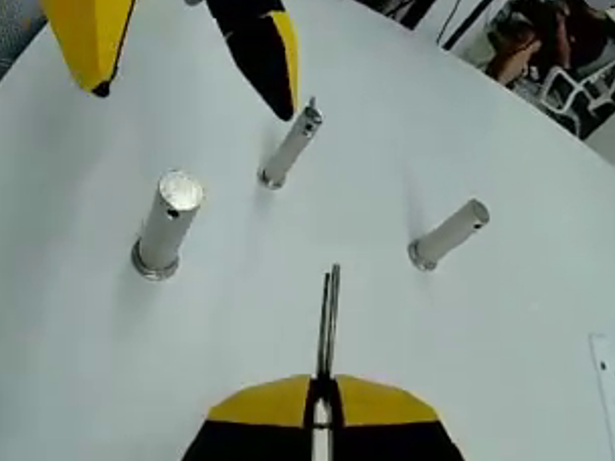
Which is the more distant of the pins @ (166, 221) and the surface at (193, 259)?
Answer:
surface at (193, 259)
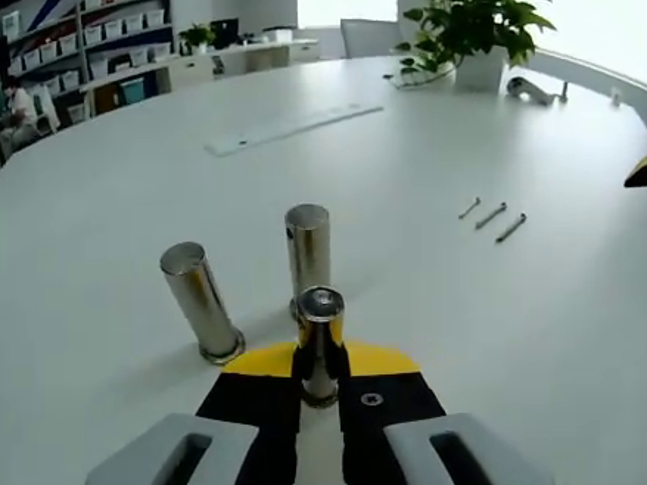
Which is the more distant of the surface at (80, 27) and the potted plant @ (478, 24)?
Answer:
surface at (80, 27)
